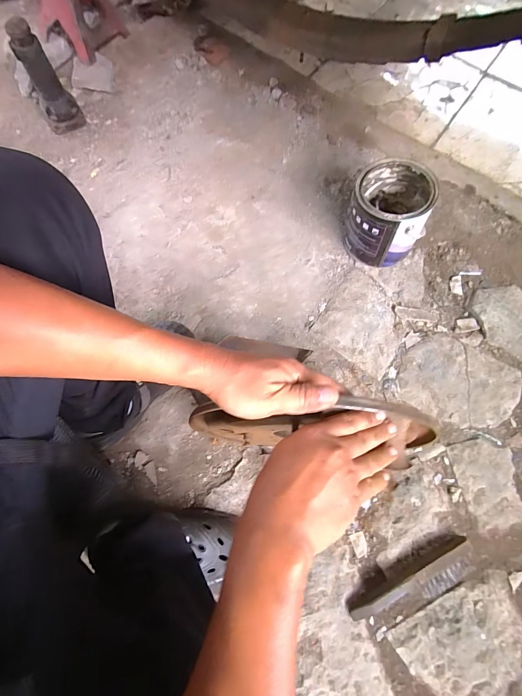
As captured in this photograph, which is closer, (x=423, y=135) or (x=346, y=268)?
(x=346, y=268)

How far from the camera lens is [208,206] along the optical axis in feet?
2.479

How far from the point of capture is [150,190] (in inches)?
30.11

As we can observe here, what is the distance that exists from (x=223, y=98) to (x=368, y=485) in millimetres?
945

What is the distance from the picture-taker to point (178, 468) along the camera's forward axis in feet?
1.964

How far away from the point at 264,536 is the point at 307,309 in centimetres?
53.2

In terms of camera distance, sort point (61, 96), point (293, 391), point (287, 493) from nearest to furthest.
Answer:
point (287, 493) → point (293, 391) → point (61, 96)

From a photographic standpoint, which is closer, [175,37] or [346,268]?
[346,268]

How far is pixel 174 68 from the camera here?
81.2cm

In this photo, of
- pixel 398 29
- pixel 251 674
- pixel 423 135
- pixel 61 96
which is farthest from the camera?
pixel 423 135

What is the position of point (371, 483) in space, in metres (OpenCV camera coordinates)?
(0.098, 0.120, 0.284)

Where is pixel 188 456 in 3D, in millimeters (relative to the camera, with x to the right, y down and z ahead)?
(-137, 205, 605)

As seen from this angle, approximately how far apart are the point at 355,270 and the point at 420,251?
0.526 feet

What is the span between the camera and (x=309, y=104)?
825 millimetres

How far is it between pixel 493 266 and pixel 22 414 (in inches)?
35.61

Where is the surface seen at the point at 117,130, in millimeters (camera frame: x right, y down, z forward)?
(-366, -553, 814)

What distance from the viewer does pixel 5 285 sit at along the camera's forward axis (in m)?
0.224

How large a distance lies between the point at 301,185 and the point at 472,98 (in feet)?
1.745

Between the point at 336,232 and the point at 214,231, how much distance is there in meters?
0.285

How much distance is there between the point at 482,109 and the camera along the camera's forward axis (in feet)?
2.701

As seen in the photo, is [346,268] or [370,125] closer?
[346,268]

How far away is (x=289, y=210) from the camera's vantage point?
2.491ft

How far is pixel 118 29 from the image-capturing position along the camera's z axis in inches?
32.31
